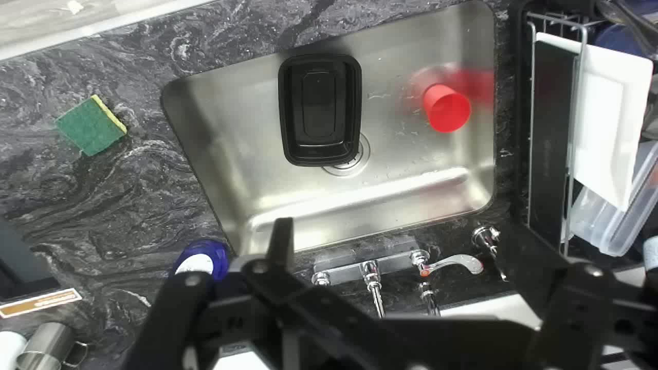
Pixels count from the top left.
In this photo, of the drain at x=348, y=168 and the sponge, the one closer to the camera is the sponge.
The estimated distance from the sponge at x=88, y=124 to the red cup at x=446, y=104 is 599 millimeters.
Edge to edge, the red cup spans 91 millimeters.
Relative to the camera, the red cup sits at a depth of 673 millimeters.
